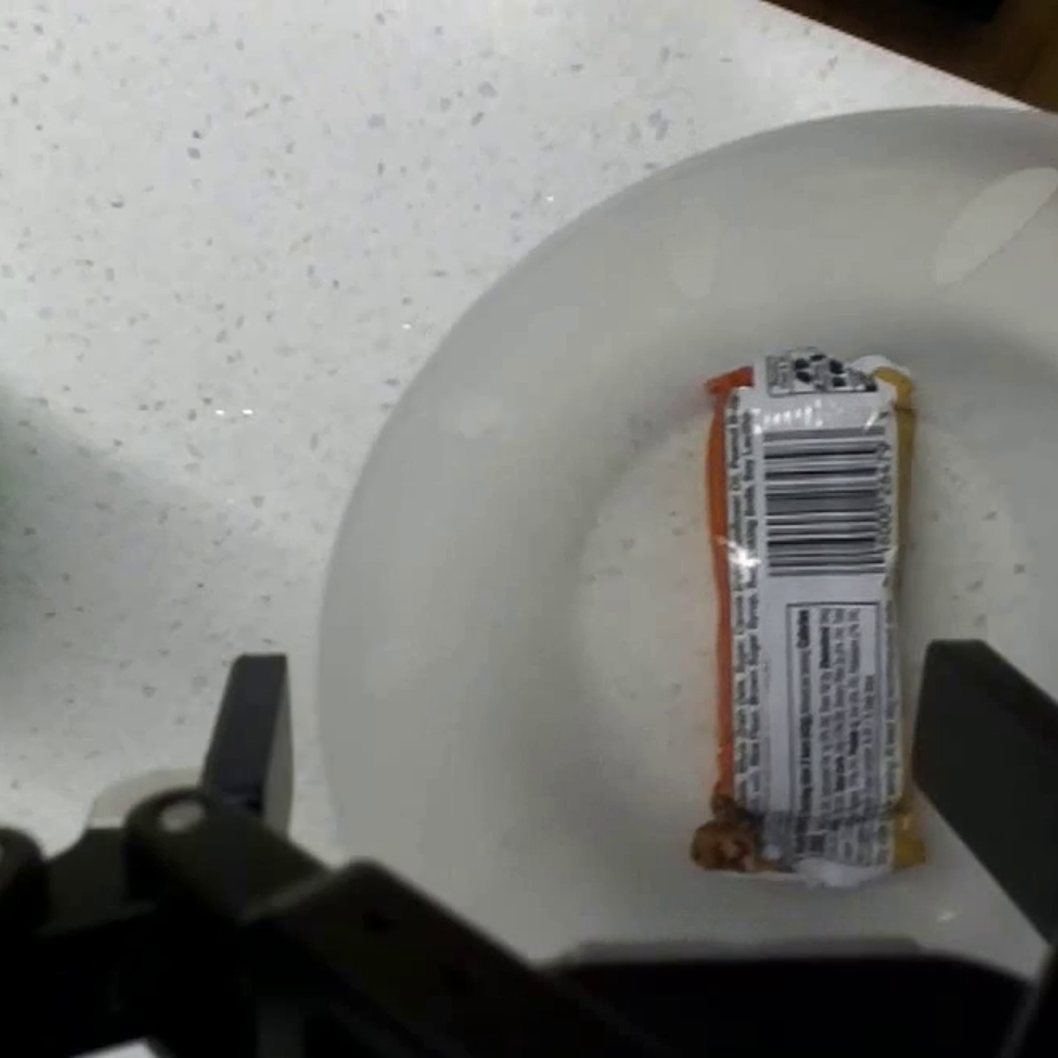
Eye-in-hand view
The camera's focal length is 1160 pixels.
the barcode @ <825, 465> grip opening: 2.7 cm
